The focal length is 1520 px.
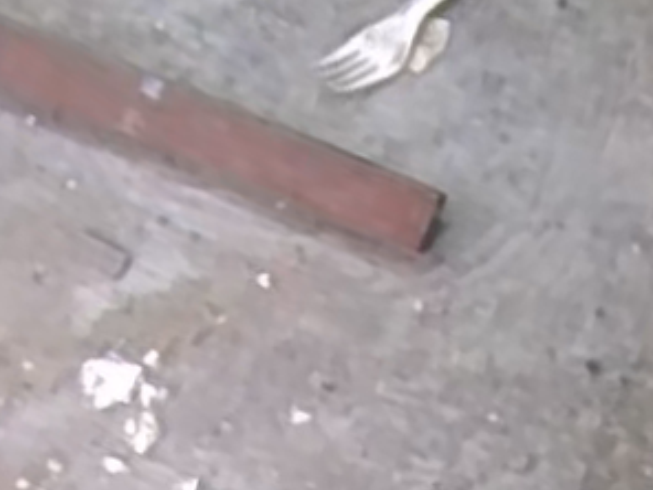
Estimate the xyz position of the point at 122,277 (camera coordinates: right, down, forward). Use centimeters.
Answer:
(-8.7, 1.4, 65.6)

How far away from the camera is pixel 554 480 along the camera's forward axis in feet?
1.989

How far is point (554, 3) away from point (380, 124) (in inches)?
3.85

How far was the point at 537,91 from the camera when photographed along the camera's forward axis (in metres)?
0.672

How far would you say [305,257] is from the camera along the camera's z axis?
0.657 metres

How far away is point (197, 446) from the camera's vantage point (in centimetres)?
62.7

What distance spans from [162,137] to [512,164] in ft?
0.501

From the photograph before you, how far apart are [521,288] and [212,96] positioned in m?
0.157

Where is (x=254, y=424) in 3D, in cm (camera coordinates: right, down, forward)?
(-3.0, 7.4, 62.7)

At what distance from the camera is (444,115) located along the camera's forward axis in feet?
2.208

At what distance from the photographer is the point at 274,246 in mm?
659

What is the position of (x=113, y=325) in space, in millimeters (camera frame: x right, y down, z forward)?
(-90, 34, 649)

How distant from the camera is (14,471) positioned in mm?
628

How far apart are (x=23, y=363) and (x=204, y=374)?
0.076 m

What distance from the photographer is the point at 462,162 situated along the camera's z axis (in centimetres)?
66.3

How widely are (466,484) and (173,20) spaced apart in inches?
10.02

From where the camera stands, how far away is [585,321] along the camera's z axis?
2.071ft

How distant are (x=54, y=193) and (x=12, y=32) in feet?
0.238
